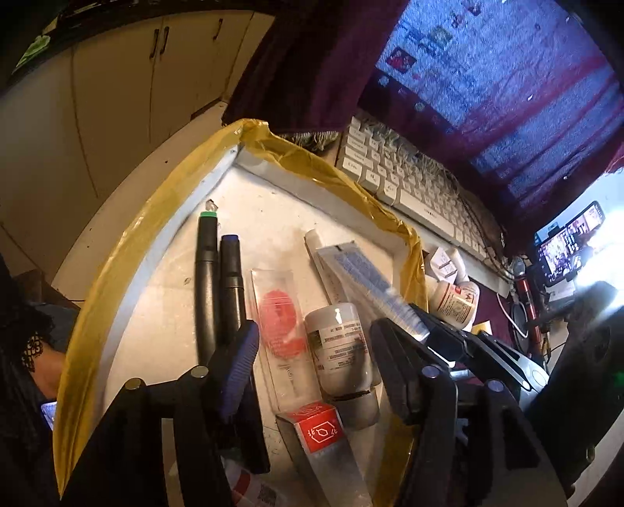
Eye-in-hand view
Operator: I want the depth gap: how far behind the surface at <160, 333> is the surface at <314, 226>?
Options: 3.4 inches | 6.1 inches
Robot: 3.4 inches
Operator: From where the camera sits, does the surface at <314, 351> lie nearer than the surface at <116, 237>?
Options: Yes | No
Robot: Yes
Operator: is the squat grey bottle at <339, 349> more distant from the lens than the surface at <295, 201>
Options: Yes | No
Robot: No
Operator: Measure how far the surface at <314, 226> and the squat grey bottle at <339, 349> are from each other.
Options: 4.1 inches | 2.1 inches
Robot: 4.1 inches
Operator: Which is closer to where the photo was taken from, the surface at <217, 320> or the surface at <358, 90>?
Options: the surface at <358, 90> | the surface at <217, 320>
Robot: the surface at <217, 320>
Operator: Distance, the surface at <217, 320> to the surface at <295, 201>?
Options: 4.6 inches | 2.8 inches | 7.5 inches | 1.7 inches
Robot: 4.6 inches
